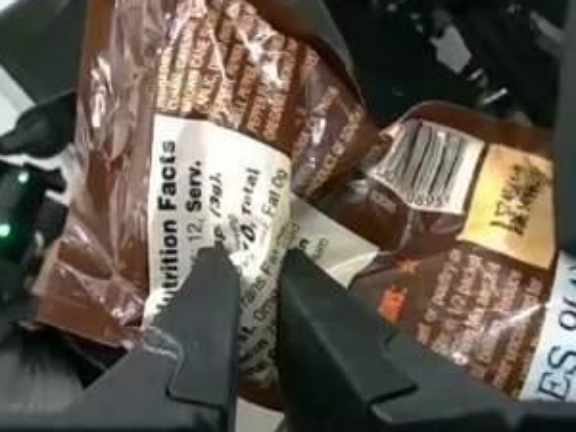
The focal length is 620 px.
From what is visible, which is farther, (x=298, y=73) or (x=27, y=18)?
(x=27, y=18)

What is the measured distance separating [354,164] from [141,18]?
0.04 metres

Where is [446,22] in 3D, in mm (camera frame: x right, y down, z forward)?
(42, -52, 172)

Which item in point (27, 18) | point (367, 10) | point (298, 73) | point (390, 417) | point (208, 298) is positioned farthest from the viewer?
point (27, 18)

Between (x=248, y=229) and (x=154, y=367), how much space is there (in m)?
0.04

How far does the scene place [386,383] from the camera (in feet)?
0.22

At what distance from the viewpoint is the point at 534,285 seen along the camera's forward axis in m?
0.11

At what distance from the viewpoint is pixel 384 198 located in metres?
0.12

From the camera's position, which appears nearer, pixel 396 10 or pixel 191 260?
pixel 191 260

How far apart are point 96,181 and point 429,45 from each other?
104mm

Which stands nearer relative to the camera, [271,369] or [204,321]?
[204,321]

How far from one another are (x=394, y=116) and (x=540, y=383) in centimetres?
6.7

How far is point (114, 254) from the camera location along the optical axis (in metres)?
0.11

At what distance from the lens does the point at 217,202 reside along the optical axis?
10.2cm

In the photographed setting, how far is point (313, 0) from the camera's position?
0.16m

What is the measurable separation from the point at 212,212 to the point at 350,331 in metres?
0.03

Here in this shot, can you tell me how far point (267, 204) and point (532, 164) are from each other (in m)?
0.05

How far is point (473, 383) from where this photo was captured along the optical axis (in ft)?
0.22

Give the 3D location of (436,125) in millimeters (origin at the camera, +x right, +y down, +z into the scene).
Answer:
(26, -17, 117)

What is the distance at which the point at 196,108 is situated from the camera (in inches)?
3.98

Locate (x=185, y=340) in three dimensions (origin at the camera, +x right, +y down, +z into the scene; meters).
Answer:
(-0.012, 0.014, 0.072)

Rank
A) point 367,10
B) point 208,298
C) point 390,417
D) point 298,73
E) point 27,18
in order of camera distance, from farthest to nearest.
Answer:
point 27,18
point 367,10
point 298,73
point 208,298
point 390,417

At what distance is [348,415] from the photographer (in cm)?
7.0
